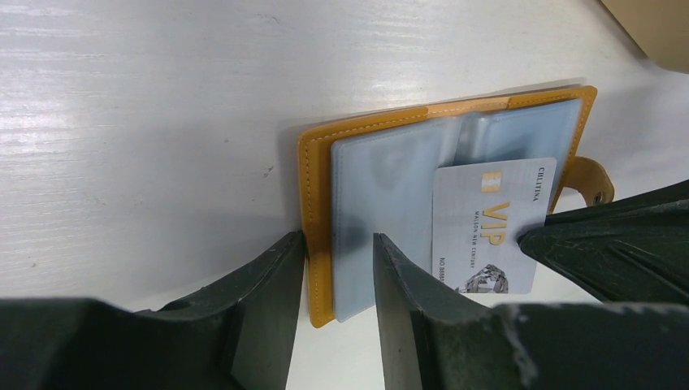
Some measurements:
from the camera's view, the tan-orange wallet is, relative to the card holder @ 386,162, on the right.
For the pale VIP credit card to get to the card holder @ 386,162, it must be dragged across the image to the left.
